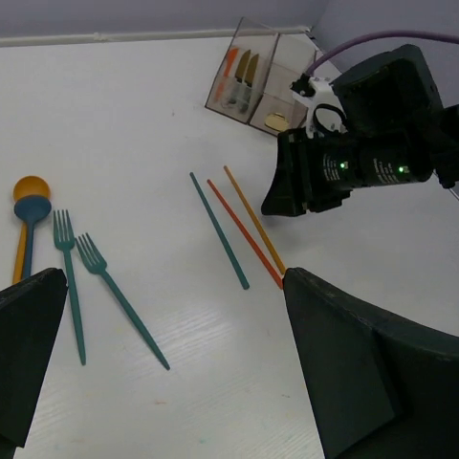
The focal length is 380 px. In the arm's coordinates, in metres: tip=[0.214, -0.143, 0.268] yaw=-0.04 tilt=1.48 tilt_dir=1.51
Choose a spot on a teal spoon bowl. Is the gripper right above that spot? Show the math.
Teal spoon bowl: at (33, 209)
Going straight down, the gripper lands at: (114, 399)
Offset right in the picture ≈ -0.115 m
Offset up in the picture ≈ 0.195 m
Picture right, in the arm's axes = (cos(yaw), sin(yaw)) = (cos(-0.04), sin(-0.04)) = (0.999, -0.040)
Picture up, in the arm's axes = (-sin(yaw), cos(yaw)) = (0.040, 0.999)
Move = offset right × picture right + offset up × picture up = -0.115 × (0.999, -0.040) + 0.195 × (0.040, 0.999) = (-0.107, 0.199) m
Goal = tip + move = (0.214, -0.143) + (-0.107, 0.199) = (0.107, 0.056) m
Distance to move = √((-0.107)² + 0.199²) = 0.226 m
Lined up (within 0.02 m)? 0.226 ≥ 0.02, so no
